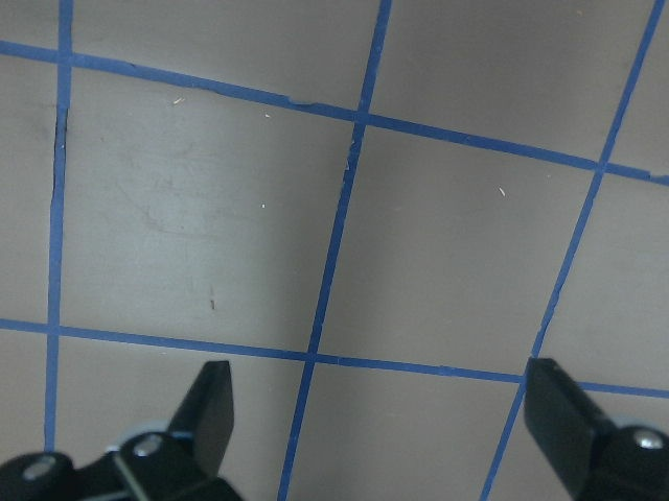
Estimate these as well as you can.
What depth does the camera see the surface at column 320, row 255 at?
roughly 18.4 inches

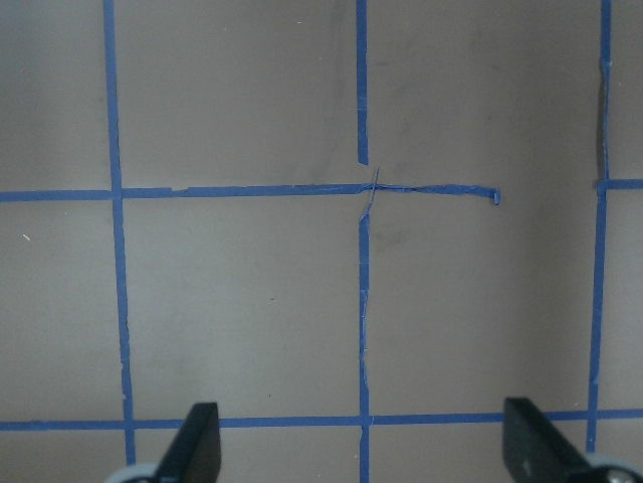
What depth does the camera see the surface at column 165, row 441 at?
roughly 19.3 inches

